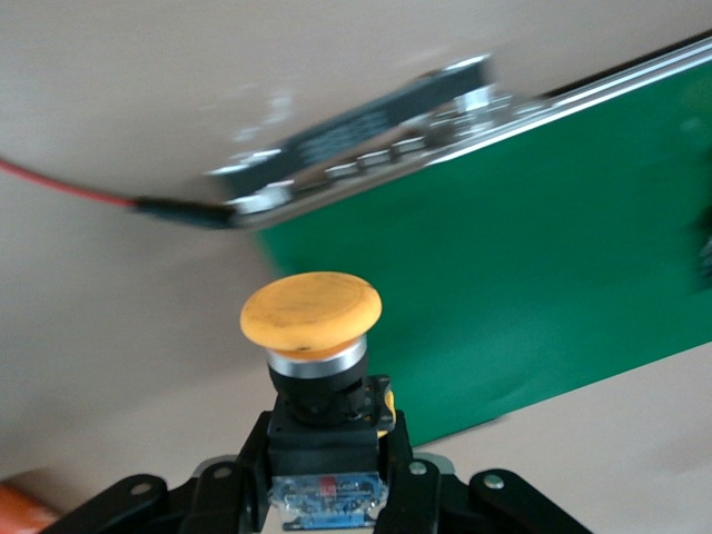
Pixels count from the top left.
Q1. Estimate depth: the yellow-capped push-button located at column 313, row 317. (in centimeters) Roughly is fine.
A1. 11 centimeters

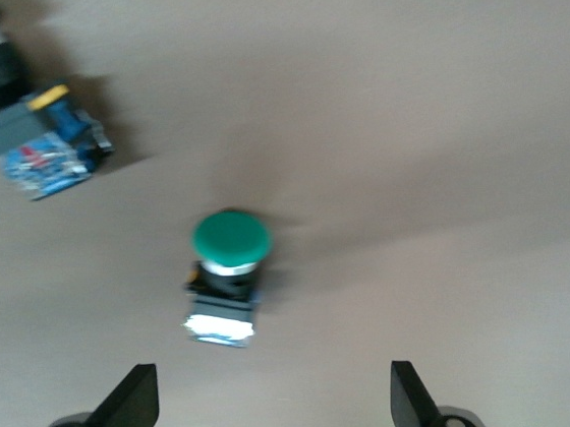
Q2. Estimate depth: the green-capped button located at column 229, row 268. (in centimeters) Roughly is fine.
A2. 20 centimeters

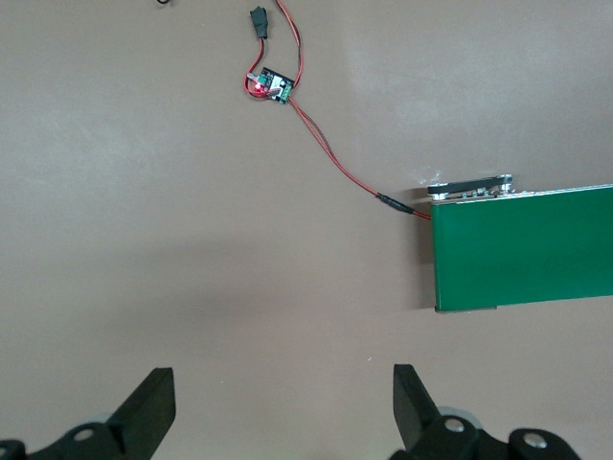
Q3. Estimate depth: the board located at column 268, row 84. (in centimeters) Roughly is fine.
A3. 52 centimeters

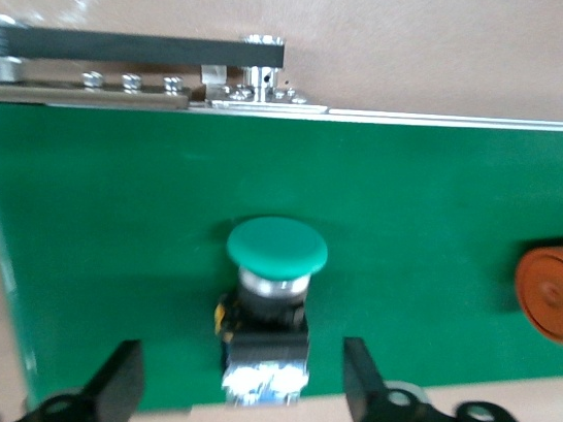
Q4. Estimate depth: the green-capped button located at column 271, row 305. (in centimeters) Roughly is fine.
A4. 16 centimeters

